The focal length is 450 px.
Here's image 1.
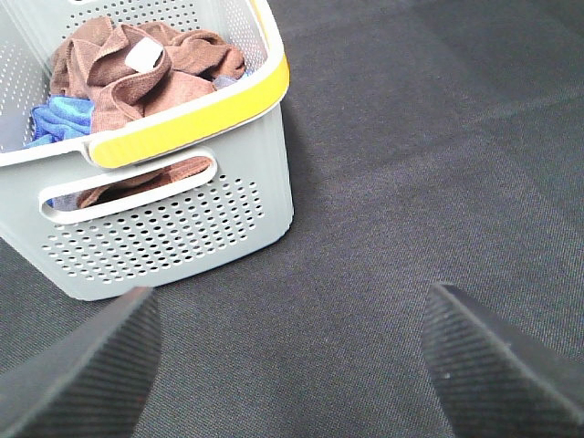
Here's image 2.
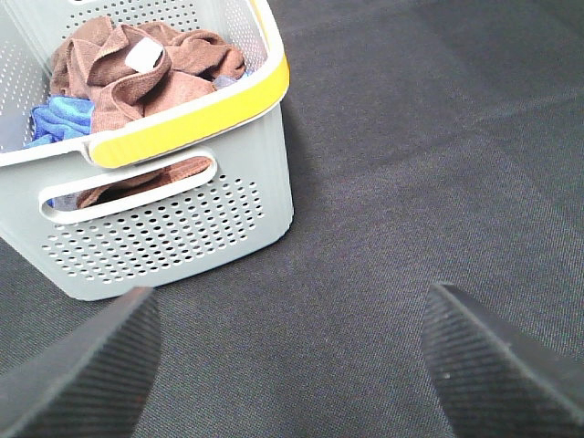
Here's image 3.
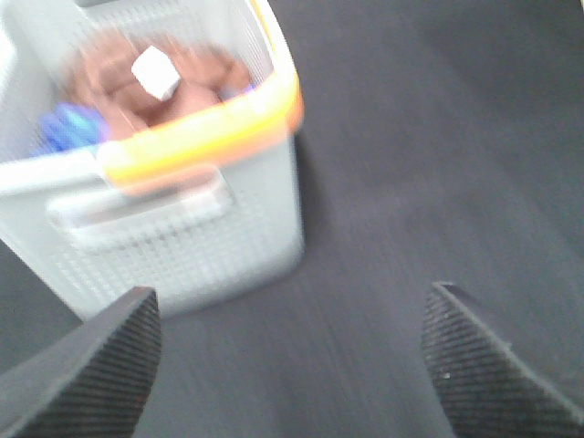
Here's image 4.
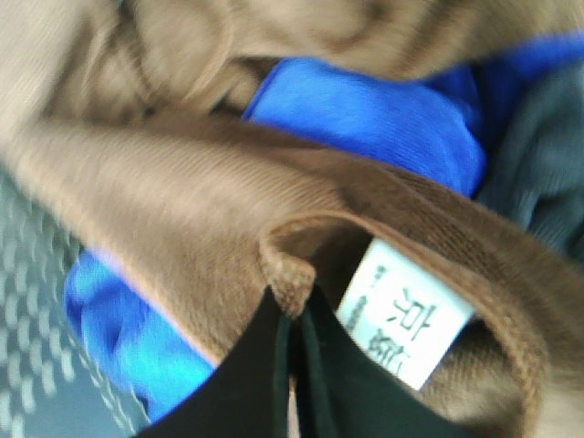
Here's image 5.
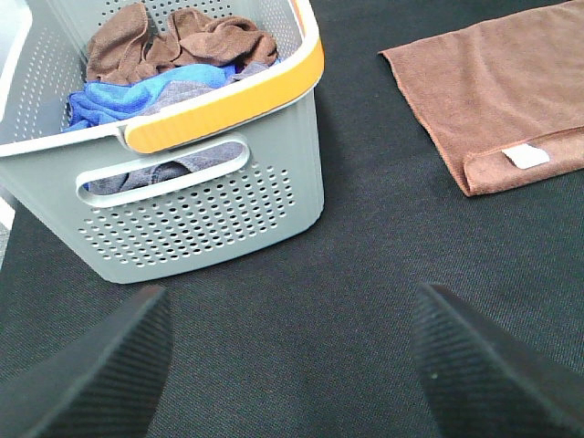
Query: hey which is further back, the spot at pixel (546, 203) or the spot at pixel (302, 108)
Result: spot at pixel (546, 203)
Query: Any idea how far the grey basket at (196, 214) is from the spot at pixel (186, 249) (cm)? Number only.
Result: 4.7
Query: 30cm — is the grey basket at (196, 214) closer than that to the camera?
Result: no
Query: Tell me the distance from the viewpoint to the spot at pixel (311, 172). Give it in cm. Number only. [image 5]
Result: 38.5
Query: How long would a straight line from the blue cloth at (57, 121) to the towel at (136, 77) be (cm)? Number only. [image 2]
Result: 10.8
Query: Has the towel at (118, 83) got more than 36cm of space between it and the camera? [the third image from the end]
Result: yes
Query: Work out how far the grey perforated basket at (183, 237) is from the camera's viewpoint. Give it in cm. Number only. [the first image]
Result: 38.1
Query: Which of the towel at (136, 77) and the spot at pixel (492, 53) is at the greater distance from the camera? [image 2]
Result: spot at pixel (492, 53)
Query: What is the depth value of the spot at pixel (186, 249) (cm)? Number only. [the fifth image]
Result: 39.7
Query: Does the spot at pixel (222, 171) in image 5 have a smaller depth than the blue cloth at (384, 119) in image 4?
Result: no
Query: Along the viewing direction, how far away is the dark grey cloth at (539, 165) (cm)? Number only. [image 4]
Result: 15.0
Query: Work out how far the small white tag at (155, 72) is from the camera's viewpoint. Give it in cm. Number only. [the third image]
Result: 45.5
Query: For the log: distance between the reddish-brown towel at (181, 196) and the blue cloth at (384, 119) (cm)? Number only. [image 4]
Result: 7.6
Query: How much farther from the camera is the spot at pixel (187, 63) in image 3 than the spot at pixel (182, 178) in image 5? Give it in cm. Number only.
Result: 21.9
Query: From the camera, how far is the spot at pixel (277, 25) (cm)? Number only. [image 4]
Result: 16.1
